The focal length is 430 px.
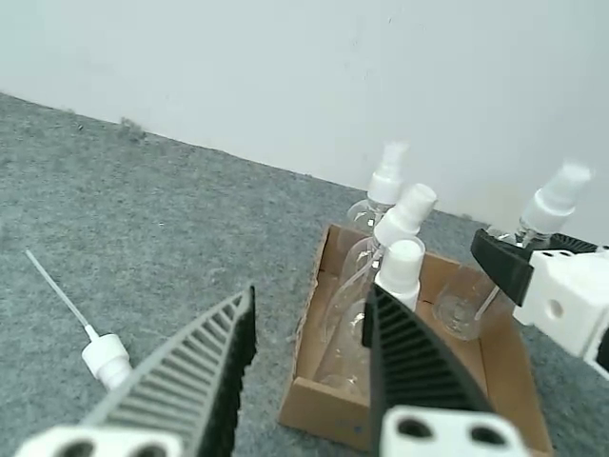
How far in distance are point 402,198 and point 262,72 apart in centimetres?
26.2

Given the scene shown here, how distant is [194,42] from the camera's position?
0.43 m

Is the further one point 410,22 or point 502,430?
point 410,22

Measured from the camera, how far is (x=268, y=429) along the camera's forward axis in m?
0.27

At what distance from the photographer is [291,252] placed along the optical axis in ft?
1.31

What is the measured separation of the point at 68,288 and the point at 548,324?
0.30 meters

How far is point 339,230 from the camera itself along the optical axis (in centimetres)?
35.6

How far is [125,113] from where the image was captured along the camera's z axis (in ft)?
1.60

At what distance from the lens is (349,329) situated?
246 mm

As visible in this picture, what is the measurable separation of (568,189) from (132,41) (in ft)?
1.35

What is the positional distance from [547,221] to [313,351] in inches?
7.01

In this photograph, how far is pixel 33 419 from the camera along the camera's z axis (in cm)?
23.9

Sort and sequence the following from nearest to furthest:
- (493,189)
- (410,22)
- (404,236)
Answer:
(404,236), (410,22), (493,189)

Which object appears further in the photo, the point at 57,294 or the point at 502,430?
the point at 57,294

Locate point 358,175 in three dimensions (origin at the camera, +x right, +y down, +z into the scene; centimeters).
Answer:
(6.6, -6.4, 50.7)

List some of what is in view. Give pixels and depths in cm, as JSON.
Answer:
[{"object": "white wall", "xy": [284, 76], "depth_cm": 44.4}, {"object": "box", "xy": [324, 409], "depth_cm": 24.6}]

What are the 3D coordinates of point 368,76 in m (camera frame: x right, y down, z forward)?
(0.067, -0.155, 0.436)

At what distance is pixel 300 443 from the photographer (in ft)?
0.87
